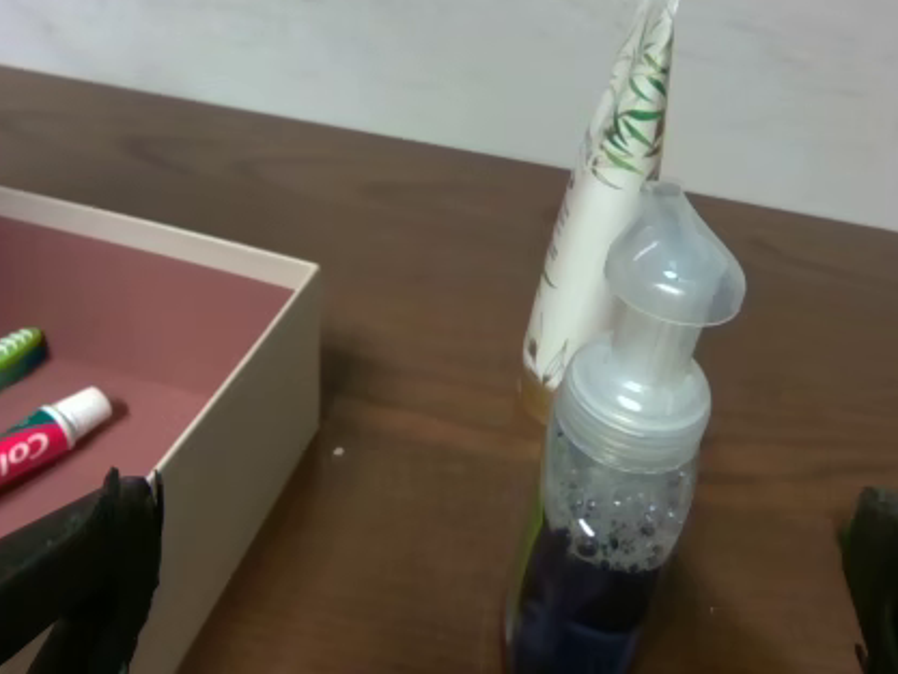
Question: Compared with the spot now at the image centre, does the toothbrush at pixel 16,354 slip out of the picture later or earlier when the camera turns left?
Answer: later

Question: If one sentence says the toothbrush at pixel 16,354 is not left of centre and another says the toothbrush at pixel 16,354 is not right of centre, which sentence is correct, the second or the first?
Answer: the second

